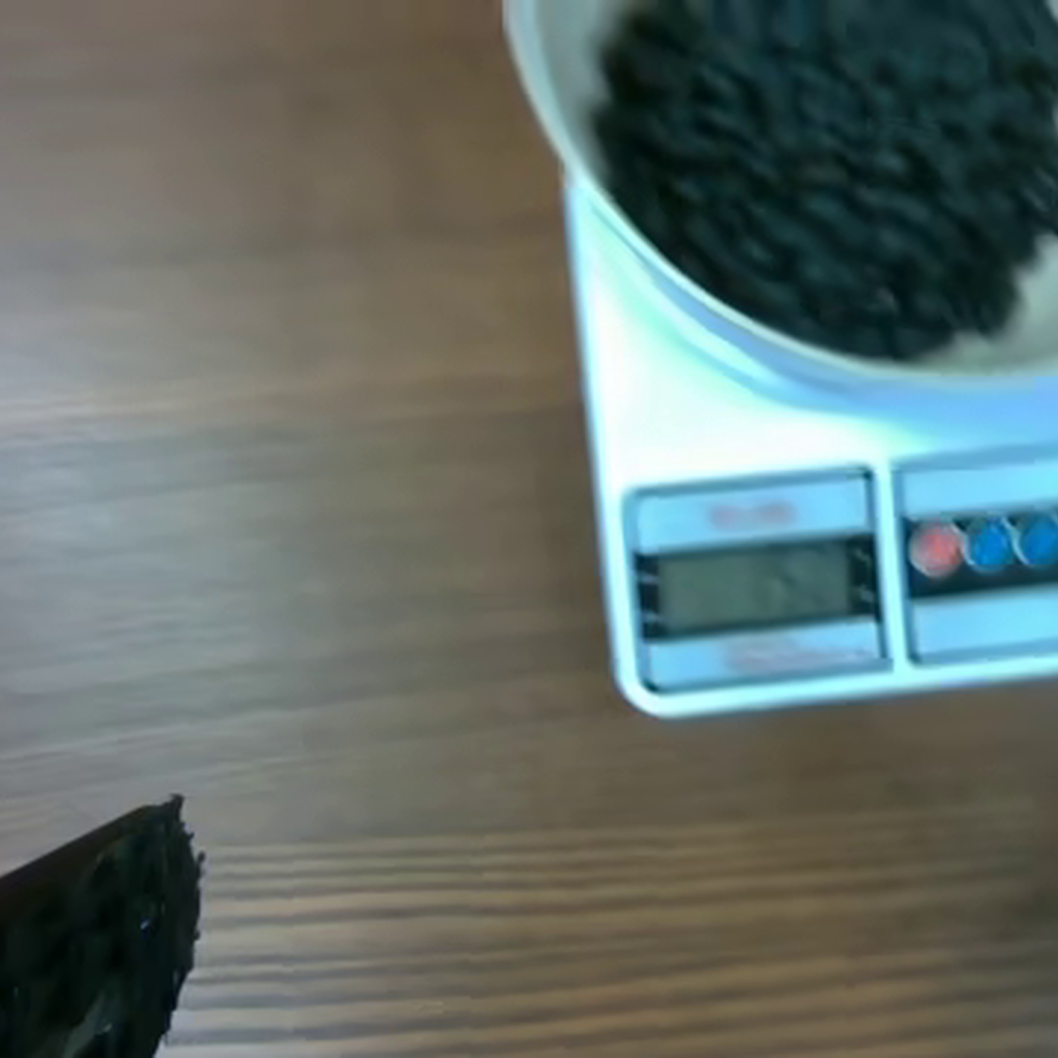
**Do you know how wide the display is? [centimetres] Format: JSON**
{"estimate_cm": 2.0}

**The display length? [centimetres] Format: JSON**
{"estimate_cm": 5.2}

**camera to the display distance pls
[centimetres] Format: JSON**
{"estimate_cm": 25.9}

